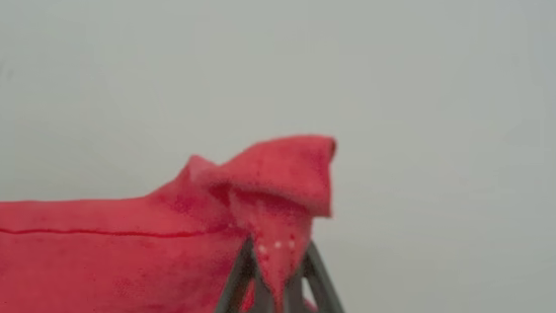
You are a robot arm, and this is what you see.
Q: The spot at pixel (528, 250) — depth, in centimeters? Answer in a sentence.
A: The spot at pixel (528, 250) appears at a camera distance of 34.2 cm.
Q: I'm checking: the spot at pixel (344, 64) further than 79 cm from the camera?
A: no
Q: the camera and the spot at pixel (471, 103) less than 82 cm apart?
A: yes
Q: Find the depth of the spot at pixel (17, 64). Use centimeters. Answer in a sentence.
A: The spot at pixel (17, 64) is at a depth of 46.0 cm.
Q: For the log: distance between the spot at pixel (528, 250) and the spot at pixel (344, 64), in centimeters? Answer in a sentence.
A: The estimated distance from the spot at pixel (344, 64) to the spot at pixel (528, 250) is 18.3 cm.
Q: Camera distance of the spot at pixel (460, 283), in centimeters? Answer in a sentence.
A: The distance between the lens and the spot at pixel (460, 283) is 36.6 cm.
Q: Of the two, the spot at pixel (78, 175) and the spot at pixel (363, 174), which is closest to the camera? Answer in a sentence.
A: Weighing the spot at pixel (78, 175) against the spot at pixel (363, 174) for camera distance, the nearer is the spot at pixel (363, 174).
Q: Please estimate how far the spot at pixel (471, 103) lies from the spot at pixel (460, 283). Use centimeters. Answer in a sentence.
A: The straight-line distance between the spot at pixel (471, 103) and the spot at pixel (460, 283) is 13.3 cm.
